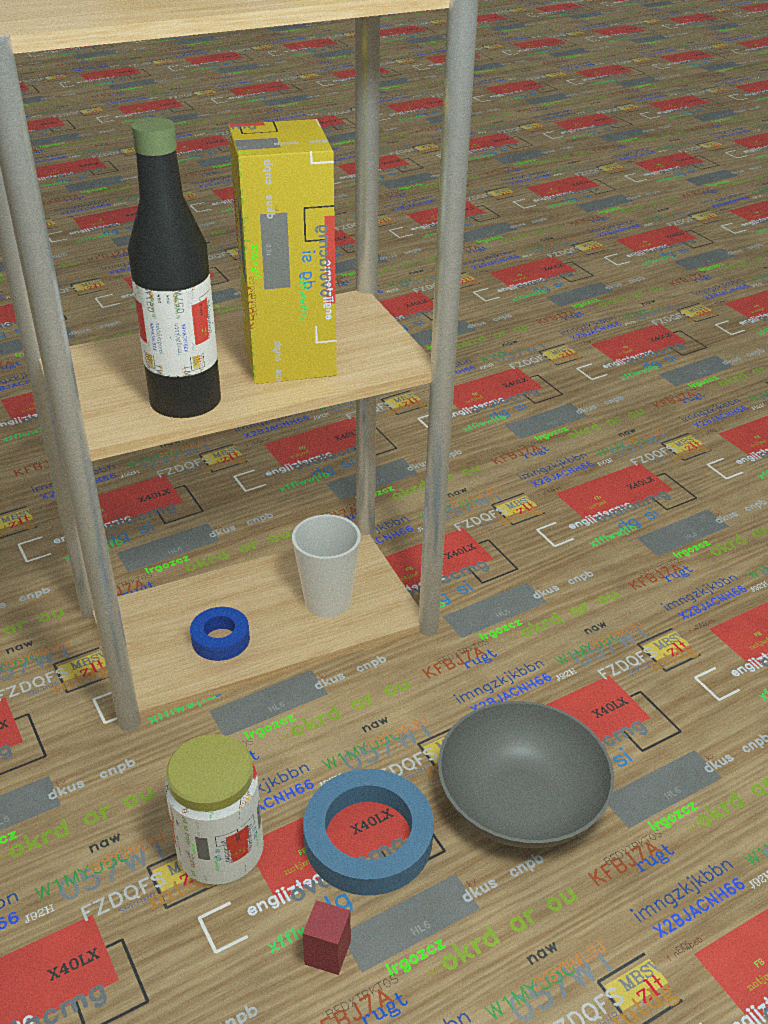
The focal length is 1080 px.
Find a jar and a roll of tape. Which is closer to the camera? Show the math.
Jar: pixel (214, 808), depth ≈ 85.2 cm
Roll of tape: pixel (221, 644), depth ≈ 109.7 cm
Compare the depths: 85.2 < 109.7
Closer: jar
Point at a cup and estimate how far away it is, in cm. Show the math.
Pixel: (326, 573)
Endpoints: (326, 515), (326, 616)
Size in the image = 616 - 515 = 101 px
True size ≈ 10.7 cm
Distance = focal length · true size / size in the image = 1080 · 10.7 / 101 = 114.4 cm
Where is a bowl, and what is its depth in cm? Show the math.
Pixel: (525, 773)
Endpoints: (439, 774), (613, 774)
Size in the image = 613 - 439 = 174 px
True size ≈ 15.4 cm
Distance = focal length · true size / size in the image = 1080 · 15.4 / 174 = 95.6 cm
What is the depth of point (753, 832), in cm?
96.5
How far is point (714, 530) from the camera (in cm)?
129.6
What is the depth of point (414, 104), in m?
2.486
